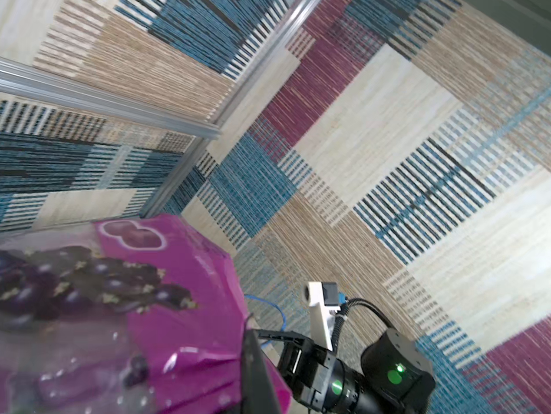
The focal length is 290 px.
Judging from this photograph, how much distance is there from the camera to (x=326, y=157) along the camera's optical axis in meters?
0.737

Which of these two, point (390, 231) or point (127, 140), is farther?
point (390, 231)

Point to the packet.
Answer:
[40, 288]

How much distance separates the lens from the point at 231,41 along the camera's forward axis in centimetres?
62.8

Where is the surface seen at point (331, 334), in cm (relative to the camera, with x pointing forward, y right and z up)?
(42.5, 7.1, -15.9)

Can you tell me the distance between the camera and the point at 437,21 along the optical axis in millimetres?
624

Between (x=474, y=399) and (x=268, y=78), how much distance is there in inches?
31.93

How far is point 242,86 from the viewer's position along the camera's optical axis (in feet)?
2.551

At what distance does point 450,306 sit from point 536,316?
0.434ft

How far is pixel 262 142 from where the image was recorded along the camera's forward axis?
796 millimetres

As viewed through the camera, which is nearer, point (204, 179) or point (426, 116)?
point (426, 116)

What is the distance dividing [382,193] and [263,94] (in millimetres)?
385

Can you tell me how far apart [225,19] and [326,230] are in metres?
0.511

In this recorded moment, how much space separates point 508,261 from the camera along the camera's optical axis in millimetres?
639

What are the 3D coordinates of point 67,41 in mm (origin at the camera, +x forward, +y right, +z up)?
(382, -314, 232)

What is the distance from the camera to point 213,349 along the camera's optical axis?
7.6 cm

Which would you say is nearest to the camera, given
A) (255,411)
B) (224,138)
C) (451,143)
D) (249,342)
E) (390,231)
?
(255,411)

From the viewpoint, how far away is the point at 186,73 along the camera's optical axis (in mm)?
609
